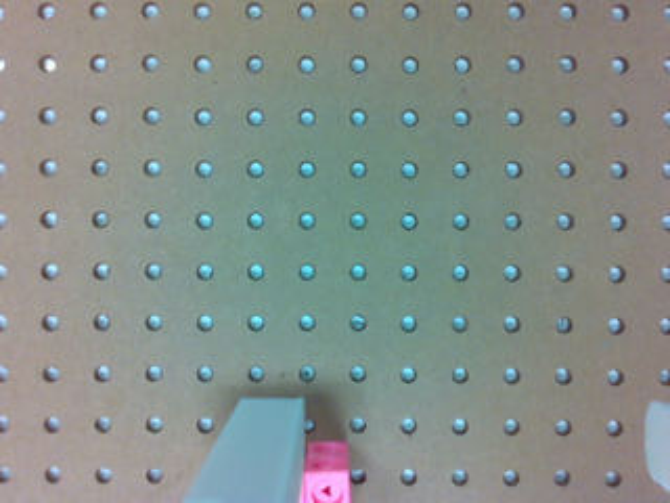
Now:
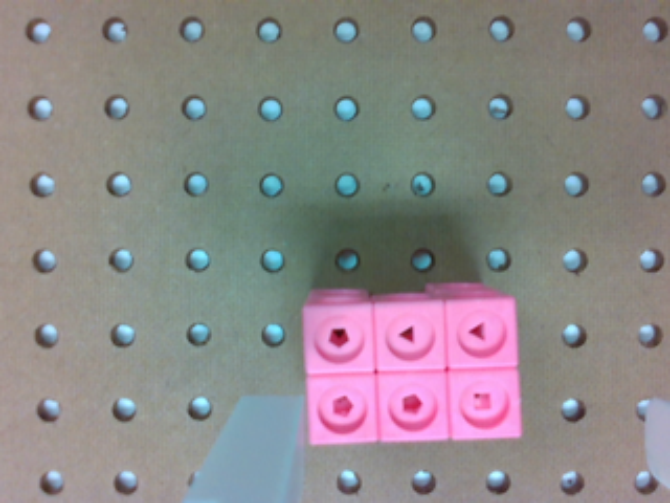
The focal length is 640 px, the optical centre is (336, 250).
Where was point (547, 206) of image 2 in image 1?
[390, 389]
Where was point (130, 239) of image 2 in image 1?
[109, 410]
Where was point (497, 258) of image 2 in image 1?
[358, 422]
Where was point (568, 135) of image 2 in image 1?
[403, 342]
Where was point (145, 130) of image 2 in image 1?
[120, 337]
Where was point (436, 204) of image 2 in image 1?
[316, 387]
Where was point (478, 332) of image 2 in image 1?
[327, 490]
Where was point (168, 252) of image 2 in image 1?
[134, 419]
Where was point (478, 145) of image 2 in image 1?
[343, 348]
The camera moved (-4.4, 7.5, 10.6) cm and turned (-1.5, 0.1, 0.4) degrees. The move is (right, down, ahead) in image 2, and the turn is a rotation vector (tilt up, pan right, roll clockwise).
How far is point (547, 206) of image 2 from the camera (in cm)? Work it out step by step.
Same point in image 1: (390, 389)
Lens distortion: small
Corrected for the turn = (390, 389) rotated by (1.5, -0.1, -0.4) degrees = (389, 371)
Shift in y = 371 - 206 = 165 px
Pixels from centre = 371 - 250 = 121 px
Depth = (focal length * move down - pixels from centre * move ahead) / shift = (640 * 7.5 - 121 * 10.6) / 165 = (4800 - 1282.6) / 165 = 3517.4 / 165 = 21.3 cm
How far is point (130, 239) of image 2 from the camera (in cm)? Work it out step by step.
Same point in image 1: (109, 410)
Lens distortion: small
Corrected for the turn = (109, 410) rotated by (1.5, -0.1, -0.4) degrees = (110, 394)
Shift in y = 394 - 239 = 155 px
Pixels from centre = 394 - 250 = 144 px
Depth = (focal length * move down - pixels from centre * move ahead) / shift = (640 * 7.5 - 144 * 10.6) / 155 = (4800 - 1526.4) / 155 = 3273.6 / 155 = 21.1 cm
